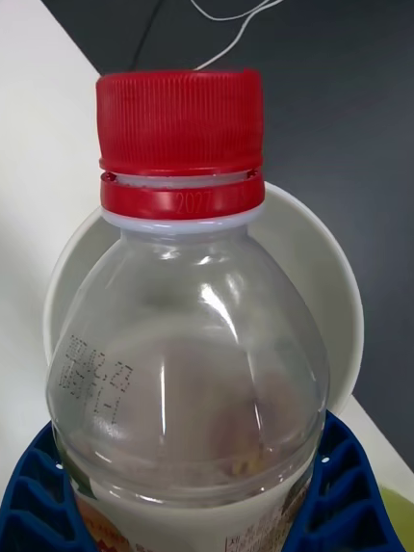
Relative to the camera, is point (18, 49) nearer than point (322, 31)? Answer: Yes
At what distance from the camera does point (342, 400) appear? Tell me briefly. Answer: 0.23 meters or so.
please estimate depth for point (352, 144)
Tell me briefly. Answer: Somewhere near 1.27 meters.
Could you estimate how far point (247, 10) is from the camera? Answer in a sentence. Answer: It's about 1.37 meters away.
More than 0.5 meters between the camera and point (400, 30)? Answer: Yes
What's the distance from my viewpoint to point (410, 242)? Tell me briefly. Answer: 1.21 meters.
